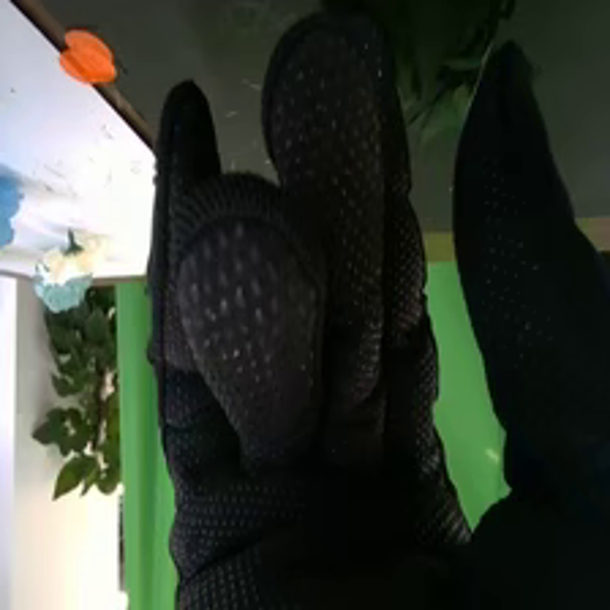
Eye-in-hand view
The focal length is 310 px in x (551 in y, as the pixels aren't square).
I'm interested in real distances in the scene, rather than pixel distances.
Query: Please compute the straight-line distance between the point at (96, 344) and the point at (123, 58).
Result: 3.10 m.
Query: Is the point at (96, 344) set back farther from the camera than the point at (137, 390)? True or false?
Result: True.
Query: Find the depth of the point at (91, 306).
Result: 2.60 m.
